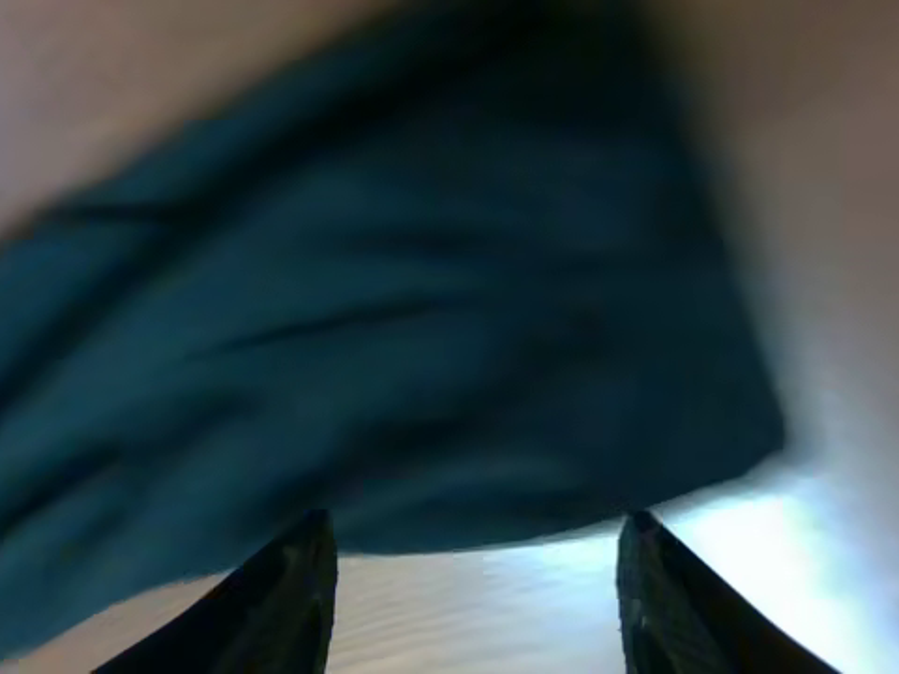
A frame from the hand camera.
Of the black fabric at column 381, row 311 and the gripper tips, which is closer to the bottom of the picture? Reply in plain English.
The gripper tips are closer to the bottom edge than the black fabric at column 381, row 311.
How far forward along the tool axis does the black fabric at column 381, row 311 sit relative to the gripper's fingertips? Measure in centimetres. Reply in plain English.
Ignoring sideways offset, the black fabric at column 381, row 311 is ahead of the fingertips along the gripper's pointing direction by 8.8 centimetres.
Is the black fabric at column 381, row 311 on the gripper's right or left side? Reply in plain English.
Measured against the claw, the black fabric at column 381, row 311 lies left.
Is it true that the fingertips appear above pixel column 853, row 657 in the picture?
Yes.
